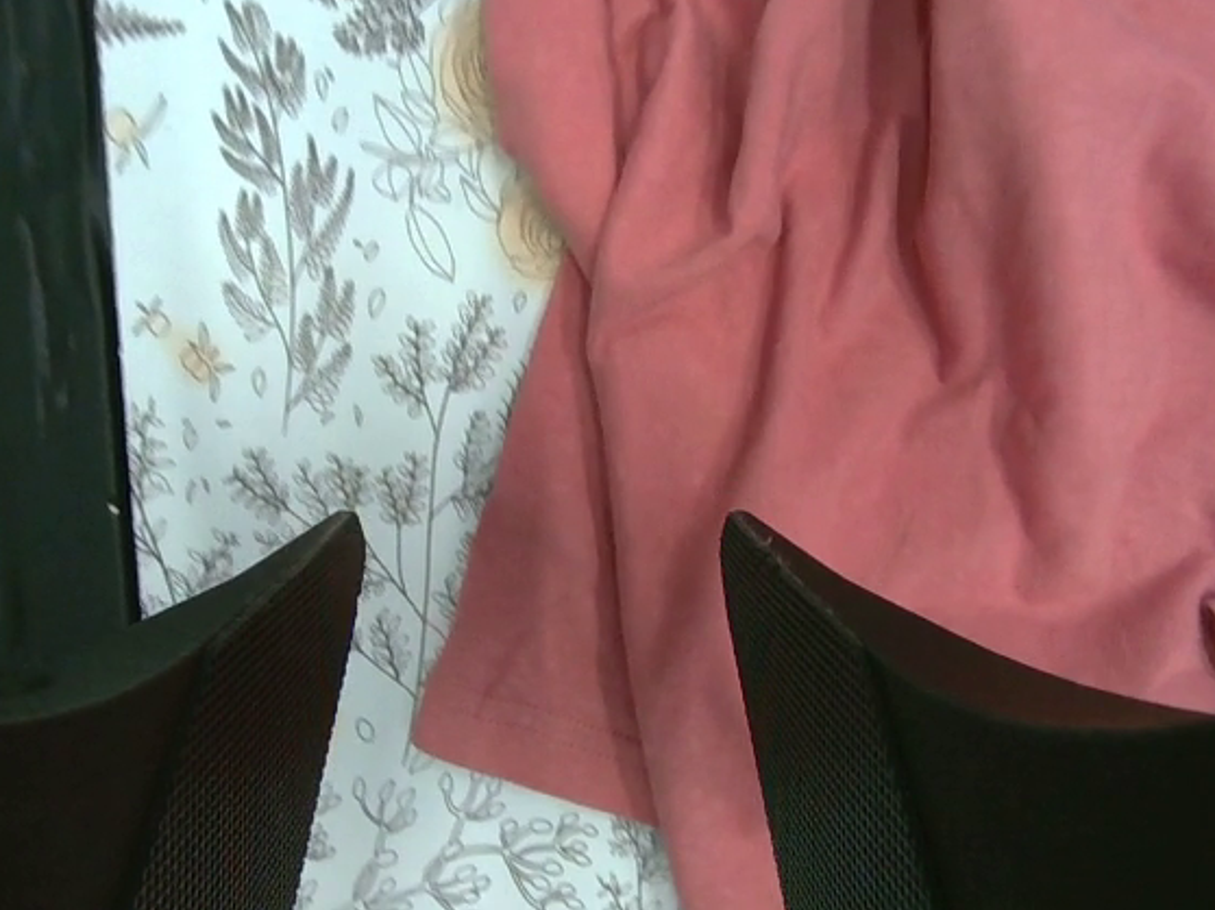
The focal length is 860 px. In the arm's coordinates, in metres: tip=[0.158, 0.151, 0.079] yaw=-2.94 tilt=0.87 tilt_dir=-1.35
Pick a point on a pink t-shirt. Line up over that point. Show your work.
Pink t-shirt: pixel (882, 160)
Going straight down, the gripper lands at: (550, 496)
Offset right in the image ≈ 0.080 m
Offset up in the image ≈ 0.081 m
Image right, in the arm's axes = (cos(yaw), sin(yaw)) = (cos(-2.94), sin(-2.94)) = (-0.980, -0.200)
Image up, in the arm's axes = (-sin(yaw), cos(yaw)) = (0.200, -0.980)
Move = offset right × image right + offset up × image up = 0.080 × (-0.980, -0.200) + 0.081 × (0.200, -0.980) = (-0.062, -0.095) m
New position = tip + move = (0.158, 0.151) + (-0.062, -0.095) = (0.096, 0.056) m
Length of the move = √((-0.062)² + (-0.095)²) = 0.113 m
Already lined up (within 0.02 m)? 0.113 ≥ 0.02, so no
